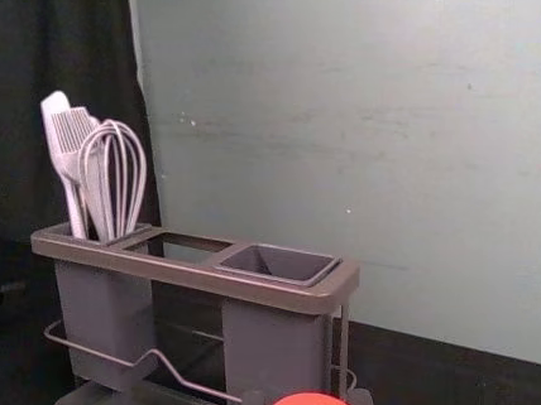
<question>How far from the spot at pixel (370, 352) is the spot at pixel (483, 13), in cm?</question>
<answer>49.0 cm</answer>
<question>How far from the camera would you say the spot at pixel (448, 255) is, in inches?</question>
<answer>31.0 in</answer>
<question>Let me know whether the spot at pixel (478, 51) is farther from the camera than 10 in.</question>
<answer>yes</answer>
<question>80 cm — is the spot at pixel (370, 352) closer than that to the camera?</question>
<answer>yes</answer>
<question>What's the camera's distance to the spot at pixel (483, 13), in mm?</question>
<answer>686 mm</answer>
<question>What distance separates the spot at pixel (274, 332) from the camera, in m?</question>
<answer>0.284 m</answer>
